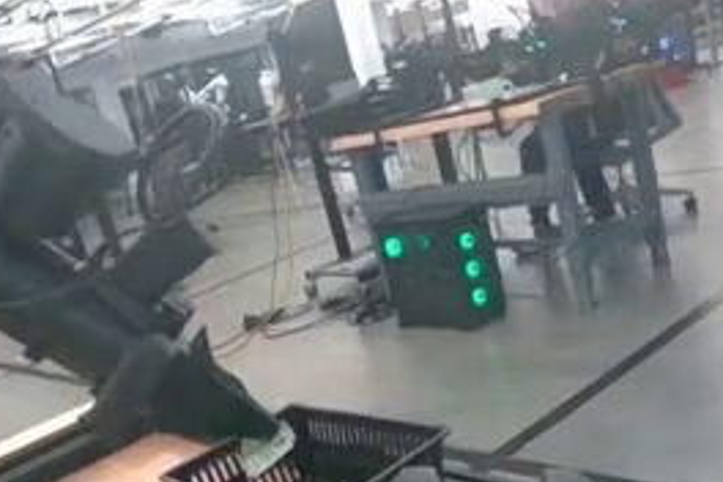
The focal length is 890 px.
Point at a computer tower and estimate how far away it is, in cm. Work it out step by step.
Position in the image: (436, 242)
Edge pixels: (428, 212), (452, 328)
Apparent size = sqrt((452 - 428)^2 + (328 - 212)^2) = 118 px
Real size: about 51.8 cm
Distance = focal length * real size / apparent size = 890 * 51.8 / 118 = 390.7 cm
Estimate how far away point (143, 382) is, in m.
0.442
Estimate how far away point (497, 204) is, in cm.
376.3
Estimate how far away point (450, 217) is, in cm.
374.5
